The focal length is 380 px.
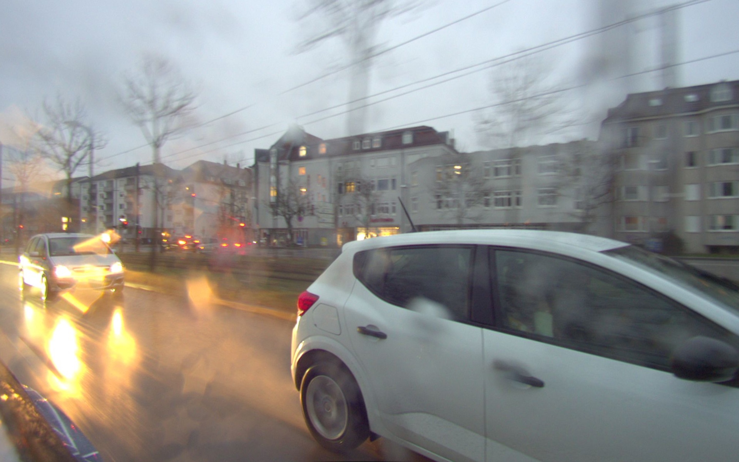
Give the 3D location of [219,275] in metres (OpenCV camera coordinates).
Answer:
(-5.36, 1.63, 14.22)

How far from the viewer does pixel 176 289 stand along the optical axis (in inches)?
384

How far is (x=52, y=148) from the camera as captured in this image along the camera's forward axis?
18868mm

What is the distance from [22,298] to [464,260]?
40.0 ft

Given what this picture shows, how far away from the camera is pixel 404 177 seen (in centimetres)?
5346

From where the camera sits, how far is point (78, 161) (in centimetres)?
2113

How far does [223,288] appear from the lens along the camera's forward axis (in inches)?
372

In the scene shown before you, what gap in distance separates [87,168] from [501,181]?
121 feet

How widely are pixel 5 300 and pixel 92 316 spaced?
1.83 m

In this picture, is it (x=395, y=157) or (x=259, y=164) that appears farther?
(x=259, y=164)

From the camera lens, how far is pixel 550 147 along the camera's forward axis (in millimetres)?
39699

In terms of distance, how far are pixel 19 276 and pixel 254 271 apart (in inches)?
282

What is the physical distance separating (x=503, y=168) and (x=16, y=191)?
42691 millimetres

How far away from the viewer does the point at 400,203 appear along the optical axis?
53.7 metres

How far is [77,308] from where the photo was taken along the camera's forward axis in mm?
9990

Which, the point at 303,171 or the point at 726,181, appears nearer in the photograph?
the point at 726,181

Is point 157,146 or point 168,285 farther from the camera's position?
point 157,146

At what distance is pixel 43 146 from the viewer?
1846cm

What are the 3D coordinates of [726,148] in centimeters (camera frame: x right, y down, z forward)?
(3181, -696, 3370)

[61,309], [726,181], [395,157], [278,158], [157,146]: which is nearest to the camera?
[61,309]

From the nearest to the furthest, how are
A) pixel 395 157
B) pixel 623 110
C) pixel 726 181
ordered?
1. pixel 623 110
2. pixel 726 181
3. pixel 395 157

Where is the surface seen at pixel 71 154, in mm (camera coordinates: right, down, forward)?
(-15100, -3771, 19799)

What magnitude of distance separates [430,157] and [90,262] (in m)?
45.6
